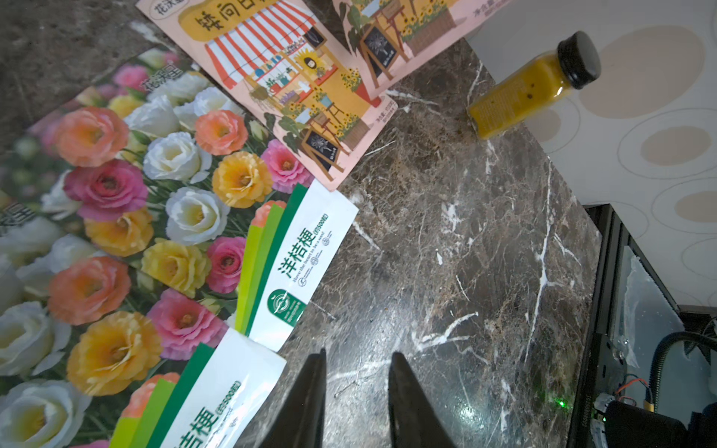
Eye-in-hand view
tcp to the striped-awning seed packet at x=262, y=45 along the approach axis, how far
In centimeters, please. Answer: About 17.4 cm, forward only.
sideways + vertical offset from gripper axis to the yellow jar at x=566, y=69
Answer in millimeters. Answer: The gripper should go 180 mm to the right and 102 mm up.
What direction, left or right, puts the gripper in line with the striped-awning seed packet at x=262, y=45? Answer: Left.
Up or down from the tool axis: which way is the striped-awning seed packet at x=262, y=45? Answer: The gripper should go up.
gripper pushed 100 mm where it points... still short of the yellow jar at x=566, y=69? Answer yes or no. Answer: Yes
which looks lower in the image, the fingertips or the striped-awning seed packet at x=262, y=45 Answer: The fingertips are lower in the image.
